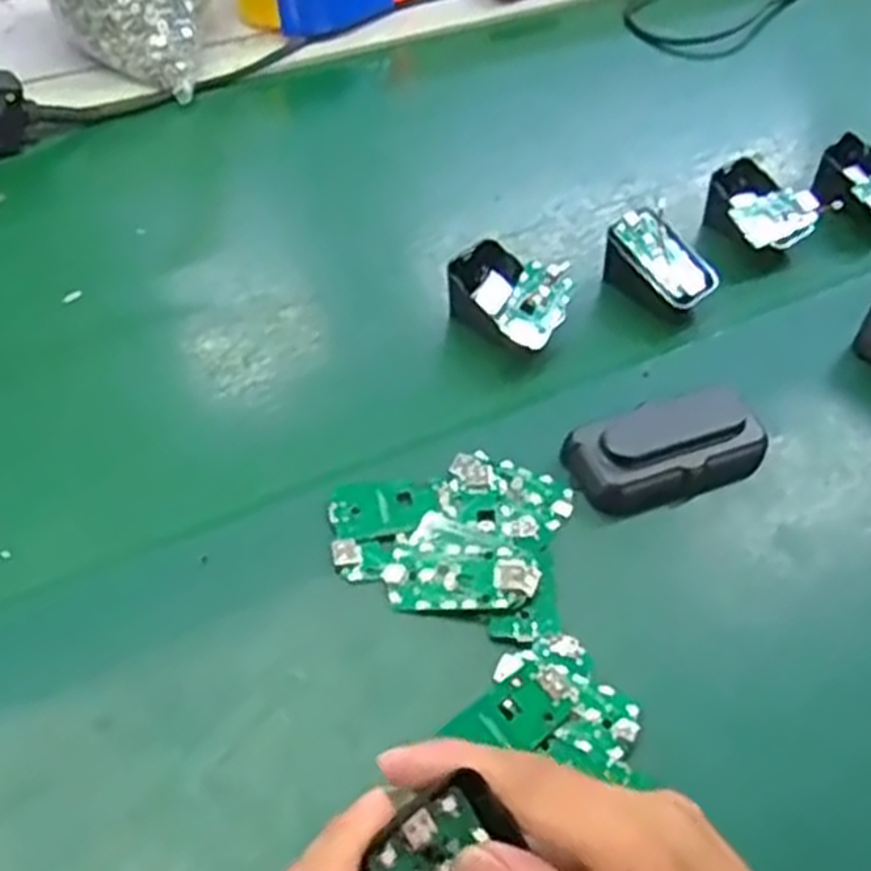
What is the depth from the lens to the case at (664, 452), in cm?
53.4
